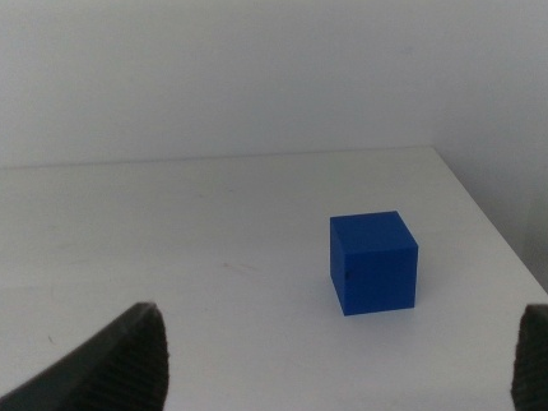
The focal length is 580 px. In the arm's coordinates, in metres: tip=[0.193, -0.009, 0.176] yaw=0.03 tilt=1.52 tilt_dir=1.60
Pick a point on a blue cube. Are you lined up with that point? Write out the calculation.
Blue cube: pixel (371, 262)
Going straight down, the gripper lands: below the picture
Gap right in the picture ≈ 0.030 m
Gap up in the picture ≈ 0.234 m
Picture right, in the arm's axes = (cos(yaw), sin(yaw)) = (cos(0.03), sin(0.03)) = (1.000, 0.030)
Picture up, in the arm's axes = (-sin(yaw), cos(yaw)) = (-0.030, 1.000)
Move = gap right × picture right + gap up × picture up = 0.030 × (1.000, 0.030) + 0.234 × (-0.030, 1.000) = (0.023, 0.235) m
Target = tip + move = (0.193, -0.009) + (0.023, 0.235) = (0.216, 0.226) m
Distance to move = √(0.023² + 0.235²) = 0.236 m
Lined up (within 0.02 m)? 0.236 ≥ 0.02, so no
